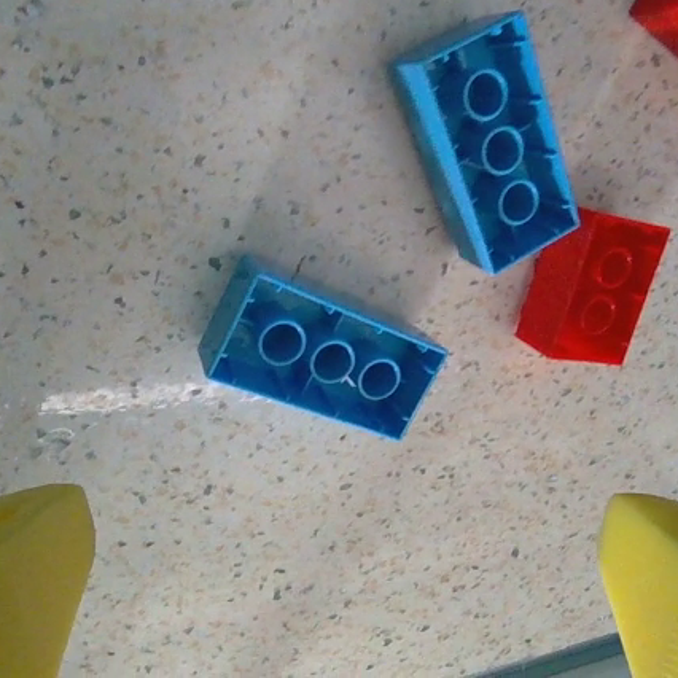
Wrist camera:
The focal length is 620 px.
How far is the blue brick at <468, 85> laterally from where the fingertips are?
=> 0.031 m to the right
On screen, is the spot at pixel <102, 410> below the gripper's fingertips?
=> no
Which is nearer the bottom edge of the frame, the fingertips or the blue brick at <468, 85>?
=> the fingertips
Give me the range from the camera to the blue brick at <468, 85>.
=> 0.158 m
